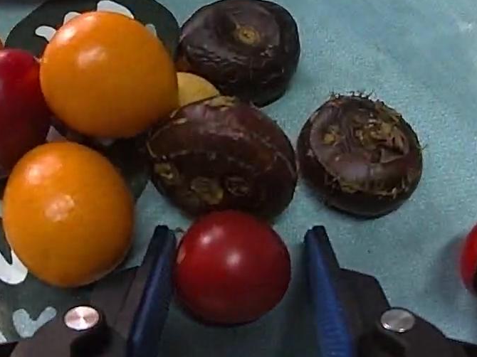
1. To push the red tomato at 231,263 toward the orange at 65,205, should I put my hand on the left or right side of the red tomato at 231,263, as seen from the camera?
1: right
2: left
1
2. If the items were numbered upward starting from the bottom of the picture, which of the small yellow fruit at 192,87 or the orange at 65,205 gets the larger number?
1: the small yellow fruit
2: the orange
1
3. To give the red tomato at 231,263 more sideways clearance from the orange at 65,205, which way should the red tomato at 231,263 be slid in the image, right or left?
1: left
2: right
2
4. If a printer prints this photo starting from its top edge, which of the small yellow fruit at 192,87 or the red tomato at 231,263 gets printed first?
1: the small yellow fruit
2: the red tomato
1
